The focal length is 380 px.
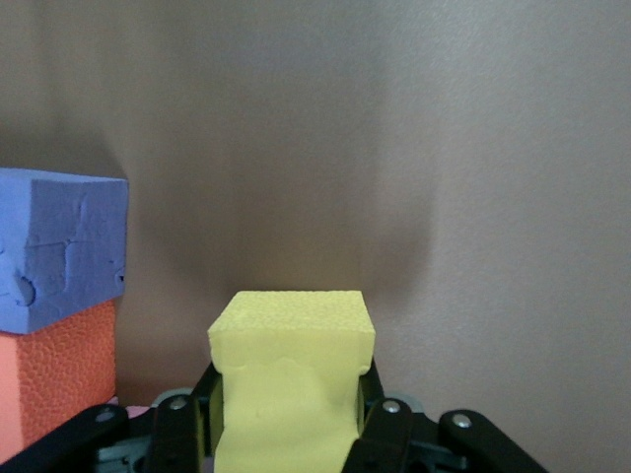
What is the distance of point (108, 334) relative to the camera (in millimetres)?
205

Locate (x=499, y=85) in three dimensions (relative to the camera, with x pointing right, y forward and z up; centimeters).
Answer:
(7.9, 16.6, 6.8)

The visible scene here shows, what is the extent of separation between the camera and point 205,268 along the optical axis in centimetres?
19.6

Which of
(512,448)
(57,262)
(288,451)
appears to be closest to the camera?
(512,448)

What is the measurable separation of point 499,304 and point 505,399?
4.9cm

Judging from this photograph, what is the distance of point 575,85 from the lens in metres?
0.16

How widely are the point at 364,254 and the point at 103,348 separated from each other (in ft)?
0.48

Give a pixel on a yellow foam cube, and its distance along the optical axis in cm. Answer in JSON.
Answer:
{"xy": [291, 374], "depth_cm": 13.4}

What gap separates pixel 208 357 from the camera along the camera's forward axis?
203mm

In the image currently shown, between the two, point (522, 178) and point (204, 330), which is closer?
point (522, 178)

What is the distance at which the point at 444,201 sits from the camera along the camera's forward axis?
176 millimetres

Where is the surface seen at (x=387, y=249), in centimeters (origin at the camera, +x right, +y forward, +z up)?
(3.3, 18.2, -0.4)

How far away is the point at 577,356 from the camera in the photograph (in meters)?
0.18

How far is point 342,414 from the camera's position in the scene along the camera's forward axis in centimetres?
13.6

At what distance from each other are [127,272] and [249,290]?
6.8cm

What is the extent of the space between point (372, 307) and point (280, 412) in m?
0.07

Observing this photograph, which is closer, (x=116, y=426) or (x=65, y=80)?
(x=116, y=426)

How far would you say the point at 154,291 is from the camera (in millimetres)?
202
